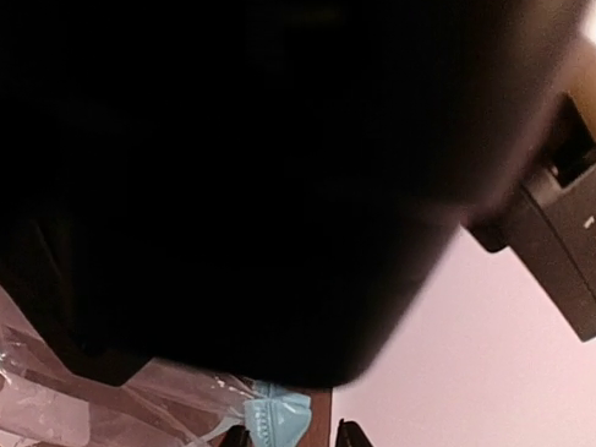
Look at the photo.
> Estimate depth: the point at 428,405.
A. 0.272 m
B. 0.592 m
B
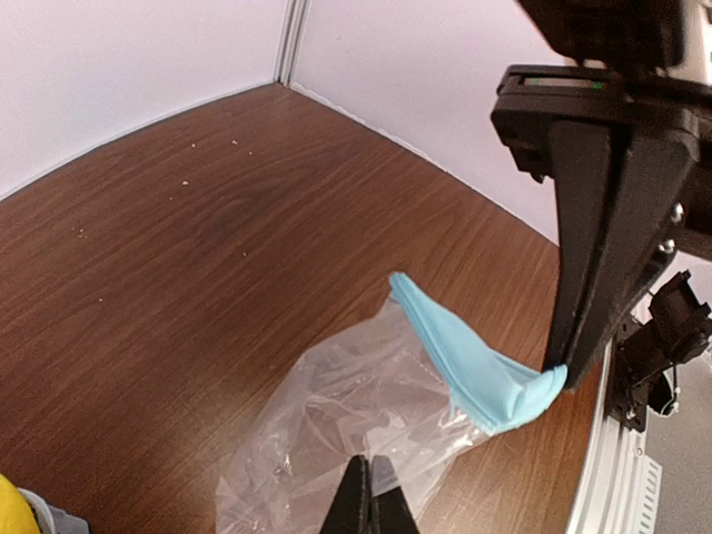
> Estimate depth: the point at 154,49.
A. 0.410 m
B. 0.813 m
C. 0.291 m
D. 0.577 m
A
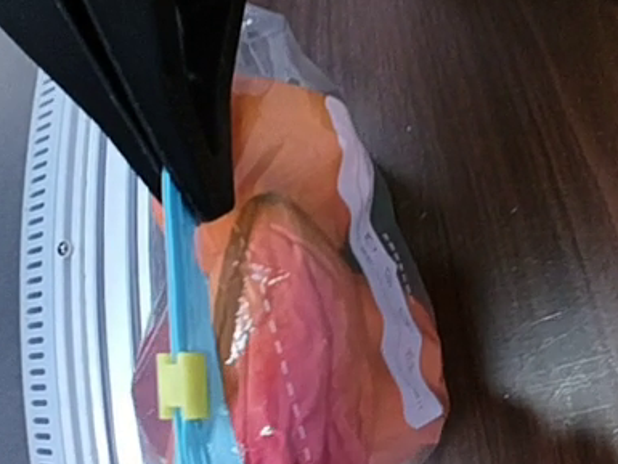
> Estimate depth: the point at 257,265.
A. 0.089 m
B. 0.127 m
B
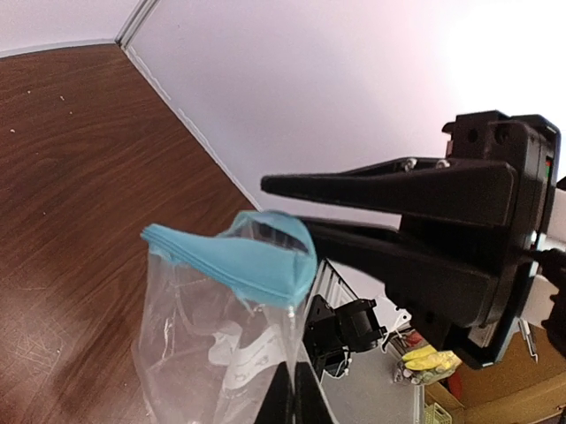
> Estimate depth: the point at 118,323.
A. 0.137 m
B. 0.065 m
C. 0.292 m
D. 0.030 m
C
